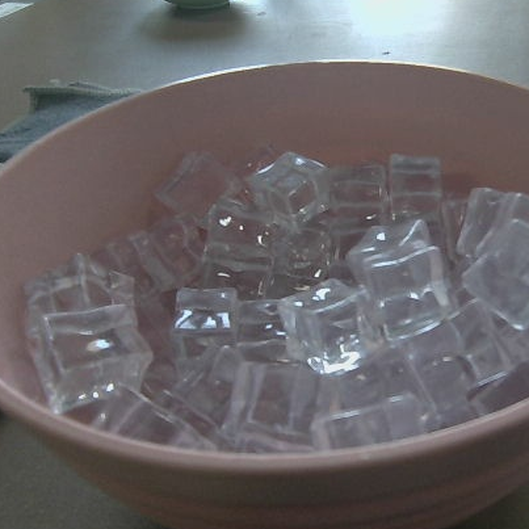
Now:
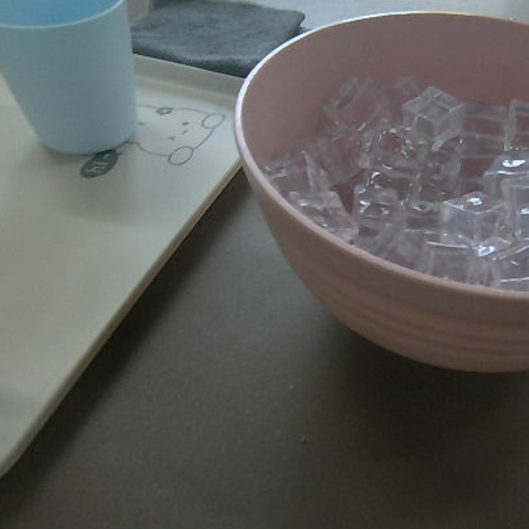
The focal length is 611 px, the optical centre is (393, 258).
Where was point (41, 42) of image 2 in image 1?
out of view
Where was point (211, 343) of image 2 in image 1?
hidden
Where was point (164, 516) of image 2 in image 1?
out of view
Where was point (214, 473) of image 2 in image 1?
out of view
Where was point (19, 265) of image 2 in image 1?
out of view
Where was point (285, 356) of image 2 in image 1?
hidden
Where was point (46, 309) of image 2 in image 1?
out of view
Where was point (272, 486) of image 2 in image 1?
out of view
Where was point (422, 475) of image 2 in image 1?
out of view
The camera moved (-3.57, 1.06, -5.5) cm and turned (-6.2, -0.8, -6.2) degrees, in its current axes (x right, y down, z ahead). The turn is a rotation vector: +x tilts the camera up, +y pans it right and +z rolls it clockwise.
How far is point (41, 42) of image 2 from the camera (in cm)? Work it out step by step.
Match in image 1: out of view, so can't triangulate
Depth: about 30.5 cm
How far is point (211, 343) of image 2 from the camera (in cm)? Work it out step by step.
Match in image 1: hidden, so can't triangulate
Depth: about 27.5 cm
